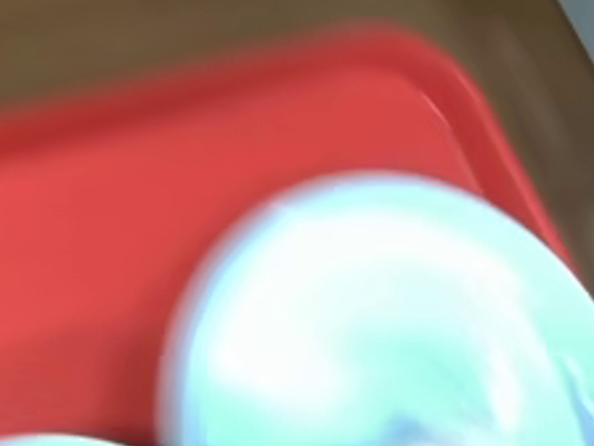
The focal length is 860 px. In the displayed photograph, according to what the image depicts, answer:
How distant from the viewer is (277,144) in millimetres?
354

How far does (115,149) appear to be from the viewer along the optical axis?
1.081 feet

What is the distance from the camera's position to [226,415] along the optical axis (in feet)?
1.004

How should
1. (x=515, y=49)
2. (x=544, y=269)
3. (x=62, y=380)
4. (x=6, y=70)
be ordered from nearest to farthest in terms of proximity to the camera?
(x=62, y=380)
(x=6, y=70)
(x=544, y=269)
(x=515, y=49)

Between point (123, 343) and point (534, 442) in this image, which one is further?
point (534, 442)

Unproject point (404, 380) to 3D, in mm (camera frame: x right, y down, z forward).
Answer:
(40, 59, 337)

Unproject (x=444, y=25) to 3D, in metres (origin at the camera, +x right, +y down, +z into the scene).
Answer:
(0.069, -0.094, 0.410)

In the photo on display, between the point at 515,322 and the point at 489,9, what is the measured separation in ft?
0.516

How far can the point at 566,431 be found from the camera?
1.152ft

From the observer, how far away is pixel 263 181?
347 mm

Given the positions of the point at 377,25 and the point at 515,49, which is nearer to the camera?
the point at 377,25

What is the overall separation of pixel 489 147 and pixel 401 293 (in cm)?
8.0

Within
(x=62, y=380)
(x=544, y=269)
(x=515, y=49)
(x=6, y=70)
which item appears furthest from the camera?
(x=515, y=49)

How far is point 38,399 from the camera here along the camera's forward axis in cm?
29.0

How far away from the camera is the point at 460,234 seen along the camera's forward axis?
36.1 cm

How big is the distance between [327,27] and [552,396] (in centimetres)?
18.0

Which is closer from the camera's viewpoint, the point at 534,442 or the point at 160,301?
the point at 160,301

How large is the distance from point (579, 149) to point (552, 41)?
58 millimetres

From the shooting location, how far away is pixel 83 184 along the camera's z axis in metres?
0.321

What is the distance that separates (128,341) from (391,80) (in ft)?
0.541

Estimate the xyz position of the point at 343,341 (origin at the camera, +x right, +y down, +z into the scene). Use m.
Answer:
(0.017, 0.044, 0.333)

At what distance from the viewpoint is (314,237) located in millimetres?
340

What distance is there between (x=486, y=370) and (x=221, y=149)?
0.135 meters
